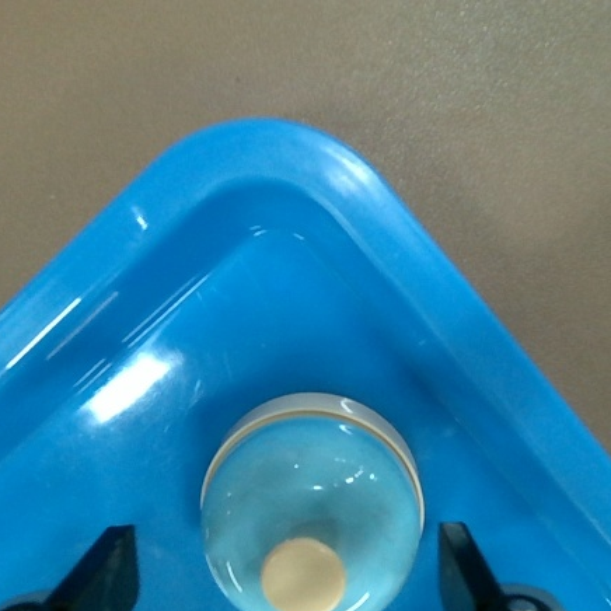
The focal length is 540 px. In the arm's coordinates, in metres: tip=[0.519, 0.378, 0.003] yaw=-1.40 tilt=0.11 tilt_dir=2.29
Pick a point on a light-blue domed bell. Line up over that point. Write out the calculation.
Light-blue domed bell: pixel (313, 512)
Where the gripper would land: (287, 535)
Gap right in the picture ≈ 0.011 m
Gap up in the picture ≈ 0.023 m
Picture right, in the arm's axes = (cos(yaw), sin(yaw)) = (cos(-1.40), sin(-1.40)) = (0.170, -0.985)
Picture up, in the arm's axes = (-sin(yaw), cos(yaw)) = (0.985, 0.170)
Move = gap right * picture right + gap up * picture up = 0.011 * (0.170, -0.985) + 0.023 * (0.985, 0.170) = (0.025, -0.007) m
Target = tip + move = (0.519, 0.378) + (0.025, -0.007) = (0.544, 0.371) m
Distance to move = sqrt(0.025^2 + (-0.007)^2) = 0.026 m
Already lined up (within 0.02 m)? 0.026 >= 0.02, so no
